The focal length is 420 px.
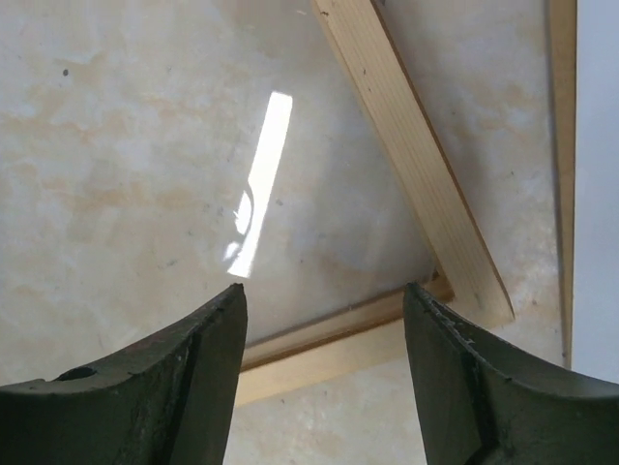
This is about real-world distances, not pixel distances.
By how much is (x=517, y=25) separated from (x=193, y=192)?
5.49 inches

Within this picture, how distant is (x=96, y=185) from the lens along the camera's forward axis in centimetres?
20.2

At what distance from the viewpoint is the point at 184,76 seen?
0.173 metres

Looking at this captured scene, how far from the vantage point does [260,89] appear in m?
0.164

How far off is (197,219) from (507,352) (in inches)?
5.59

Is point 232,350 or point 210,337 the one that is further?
point 232,350

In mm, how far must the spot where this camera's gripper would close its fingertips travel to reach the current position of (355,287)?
29

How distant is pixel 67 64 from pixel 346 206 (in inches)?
5.43

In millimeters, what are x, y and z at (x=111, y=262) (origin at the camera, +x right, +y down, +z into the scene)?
(-97, 15, 212)

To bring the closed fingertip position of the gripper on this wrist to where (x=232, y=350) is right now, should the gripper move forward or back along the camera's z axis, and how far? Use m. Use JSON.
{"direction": "back", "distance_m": 0.023}

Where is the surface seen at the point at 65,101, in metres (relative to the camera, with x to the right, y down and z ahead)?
(-0.110, -0.059, 0.194)

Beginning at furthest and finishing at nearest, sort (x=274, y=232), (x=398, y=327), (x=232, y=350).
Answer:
(x=274, y=232), (x=398, y=327), (x=232, y=350)

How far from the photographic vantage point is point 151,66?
0.577 feet

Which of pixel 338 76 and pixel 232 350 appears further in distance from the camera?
pixel 338 76

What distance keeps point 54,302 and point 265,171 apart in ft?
0.484

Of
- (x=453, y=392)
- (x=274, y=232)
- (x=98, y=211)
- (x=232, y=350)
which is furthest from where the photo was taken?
(x=98, y=211)

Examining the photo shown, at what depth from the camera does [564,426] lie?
0.153 ft

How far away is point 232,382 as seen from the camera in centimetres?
12.5

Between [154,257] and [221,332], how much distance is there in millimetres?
104

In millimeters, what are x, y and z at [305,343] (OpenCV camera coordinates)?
(-2, 49, 184)

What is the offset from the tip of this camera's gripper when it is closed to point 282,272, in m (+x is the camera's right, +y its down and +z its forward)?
(-0.017, -0.004, 0.035)

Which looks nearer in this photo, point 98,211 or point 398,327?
point 398,327

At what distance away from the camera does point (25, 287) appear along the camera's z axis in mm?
237

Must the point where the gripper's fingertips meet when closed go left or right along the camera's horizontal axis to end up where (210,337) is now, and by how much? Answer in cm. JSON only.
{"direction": "left", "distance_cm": 2.9}

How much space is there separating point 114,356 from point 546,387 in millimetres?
81

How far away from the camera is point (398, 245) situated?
163 millimetres

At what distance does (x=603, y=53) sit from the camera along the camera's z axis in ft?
0.401
